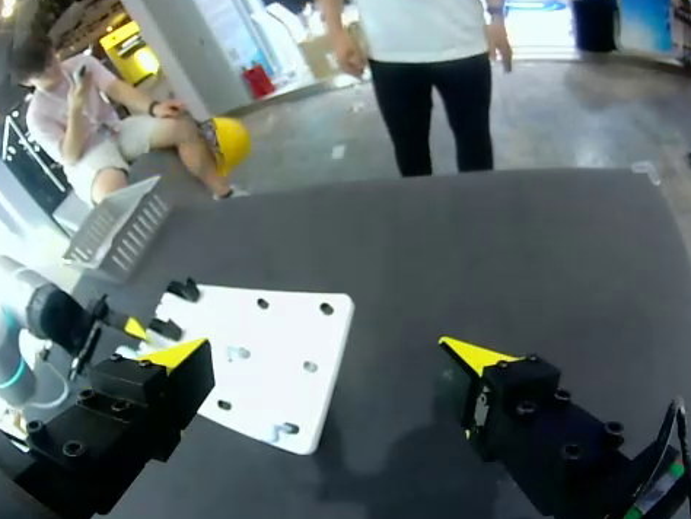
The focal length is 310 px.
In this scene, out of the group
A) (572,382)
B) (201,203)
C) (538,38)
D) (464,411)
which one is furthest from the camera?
(538,38)

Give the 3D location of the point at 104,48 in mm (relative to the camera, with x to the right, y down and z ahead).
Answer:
(-3114, -2641, 2317)

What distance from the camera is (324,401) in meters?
0.248

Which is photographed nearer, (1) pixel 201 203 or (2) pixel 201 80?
(1) pixel 201 203

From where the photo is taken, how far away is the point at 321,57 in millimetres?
2524

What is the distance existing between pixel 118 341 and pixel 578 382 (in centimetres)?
59.5

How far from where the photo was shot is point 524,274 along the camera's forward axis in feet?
0.828

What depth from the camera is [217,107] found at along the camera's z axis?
2.781 metres

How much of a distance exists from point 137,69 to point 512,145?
468.6 cm

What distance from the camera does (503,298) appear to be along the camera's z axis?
249 millimetres

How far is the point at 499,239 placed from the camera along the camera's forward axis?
0.285 metres

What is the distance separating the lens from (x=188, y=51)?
7.201 feet

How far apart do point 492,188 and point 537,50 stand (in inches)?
108.07

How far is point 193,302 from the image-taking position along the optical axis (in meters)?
0.377

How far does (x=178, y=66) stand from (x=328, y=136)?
5.896ft

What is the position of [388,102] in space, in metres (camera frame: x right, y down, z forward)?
(0.120, -0.425, 0.759)

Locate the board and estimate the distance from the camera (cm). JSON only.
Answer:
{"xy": [271, 356], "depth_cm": 29.4}

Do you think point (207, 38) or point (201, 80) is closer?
point (207, 38)
